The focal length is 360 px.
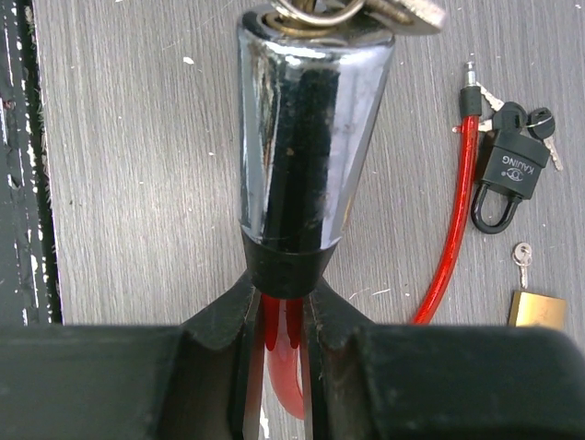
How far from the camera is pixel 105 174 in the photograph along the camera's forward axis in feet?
0.948

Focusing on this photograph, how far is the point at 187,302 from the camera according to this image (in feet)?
0.975

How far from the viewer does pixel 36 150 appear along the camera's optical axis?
28.2cm

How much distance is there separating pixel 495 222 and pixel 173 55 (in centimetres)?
32.2

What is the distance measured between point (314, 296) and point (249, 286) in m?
0.021

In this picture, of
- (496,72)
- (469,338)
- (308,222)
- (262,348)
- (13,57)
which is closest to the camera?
(469,338)

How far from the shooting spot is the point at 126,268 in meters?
0.291

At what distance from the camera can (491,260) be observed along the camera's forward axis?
339 mm

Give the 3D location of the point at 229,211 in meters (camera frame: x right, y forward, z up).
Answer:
(-0.052, 0.303, 0.007)

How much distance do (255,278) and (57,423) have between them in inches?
2.56

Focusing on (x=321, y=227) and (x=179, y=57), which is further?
(x=179, y=57)

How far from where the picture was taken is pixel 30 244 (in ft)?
0.918

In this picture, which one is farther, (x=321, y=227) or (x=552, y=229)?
(x=552, y=229)

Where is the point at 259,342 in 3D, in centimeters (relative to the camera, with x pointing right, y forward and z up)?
(-0.9, 9.7, -3.3)

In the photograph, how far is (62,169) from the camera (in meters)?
0.284

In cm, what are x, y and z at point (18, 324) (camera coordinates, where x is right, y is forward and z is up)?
(-21.5, 27.8, -8.2)

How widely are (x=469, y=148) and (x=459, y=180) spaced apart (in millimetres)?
29

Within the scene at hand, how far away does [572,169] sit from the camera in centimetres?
35.3

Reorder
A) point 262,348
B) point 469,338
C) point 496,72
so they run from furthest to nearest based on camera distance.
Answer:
point 496,72 → point 262,348 → point 469,338

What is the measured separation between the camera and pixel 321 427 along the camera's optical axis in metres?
0.069

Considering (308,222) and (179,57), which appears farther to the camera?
(179,57)

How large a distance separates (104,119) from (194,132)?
0.072 metres

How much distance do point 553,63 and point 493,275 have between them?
213 millimetres
